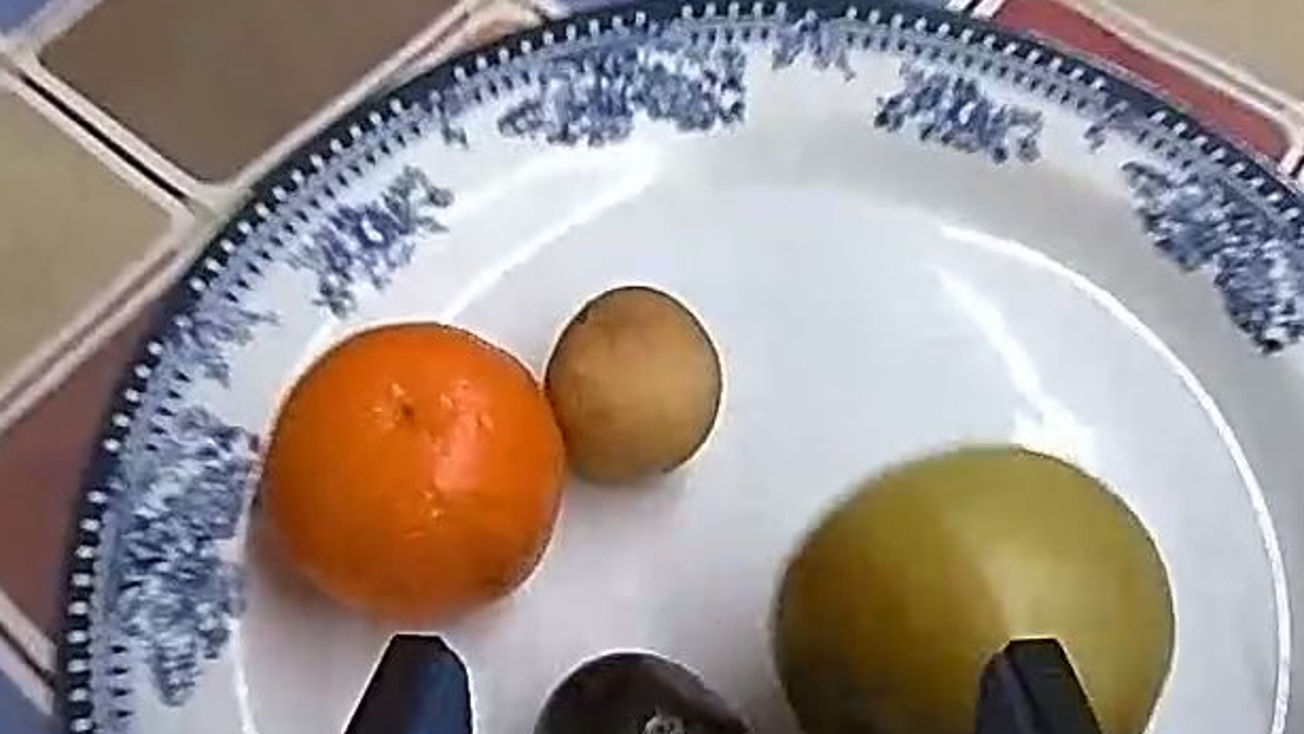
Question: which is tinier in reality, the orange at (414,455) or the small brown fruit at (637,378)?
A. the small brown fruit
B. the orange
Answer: A

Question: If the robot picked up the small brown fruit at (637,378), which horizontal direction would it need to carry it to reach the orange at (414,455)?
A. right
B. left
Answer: B

